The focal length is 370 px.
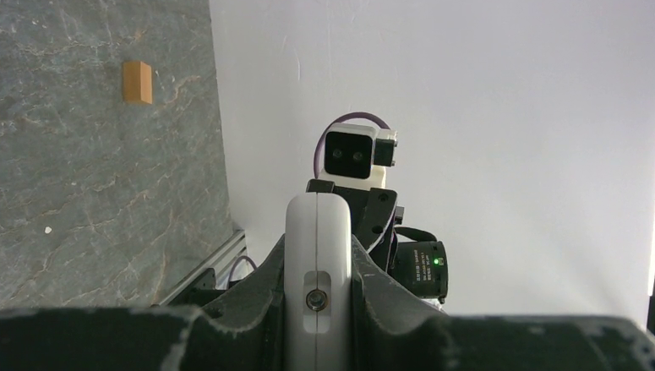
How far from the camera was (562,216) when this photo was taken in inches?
31.99

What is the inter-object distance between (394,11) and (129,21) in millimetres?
518

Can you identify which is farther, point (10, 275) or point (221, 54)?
point (221, 54)

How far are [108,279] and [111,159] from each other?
0.142 m

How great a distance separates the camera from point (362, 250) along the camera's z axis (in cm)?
13.1

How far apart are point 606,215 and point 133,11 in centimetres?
98.2

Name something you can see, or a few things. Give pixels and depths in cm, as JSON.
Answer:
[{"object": "tan wooden block", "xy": [137, 81], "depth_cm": 45.8}, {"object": "remote", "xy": [318, 242], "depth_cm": 9.6}]

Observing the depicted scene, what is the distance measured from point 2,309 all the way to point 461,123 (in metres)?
0.789

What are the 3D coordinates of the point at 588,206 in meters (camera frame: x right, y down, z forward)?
(0.579, 0.047, 0.803)

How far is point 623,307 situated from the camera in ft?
2.741

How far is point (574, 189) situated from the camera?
0.800 meters

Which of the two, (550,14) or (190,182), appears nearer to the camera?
(190,182)

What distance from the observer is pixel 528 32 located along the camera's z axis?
0.753 m

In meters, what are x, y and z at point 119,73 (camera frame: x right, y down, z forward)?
(-0.261, -0.140, 0.453)

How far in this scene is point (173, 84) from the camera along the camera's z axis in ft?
1.920

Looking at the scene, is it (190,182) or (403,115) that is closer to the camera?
(190,182)

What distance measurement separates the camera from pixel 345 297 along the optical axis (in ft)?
0.302

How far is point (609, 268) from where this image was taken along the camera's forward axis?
0.822 meters
